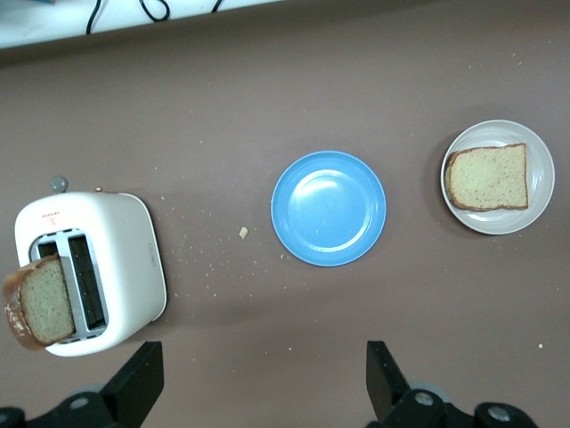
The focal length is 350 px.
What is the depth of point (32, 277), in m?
0.414
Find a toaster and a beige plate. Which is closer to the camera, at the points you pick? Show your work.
Toaster: at (126, 258), depth: about 48.8 cm
Beige plate: at (539, 178), depth: about 60.7 cm
Compare the depths: 48.8 < 60.7
Answer: toaster
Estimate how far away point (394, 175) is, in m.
0.621
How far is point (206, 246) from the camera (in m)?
0.621
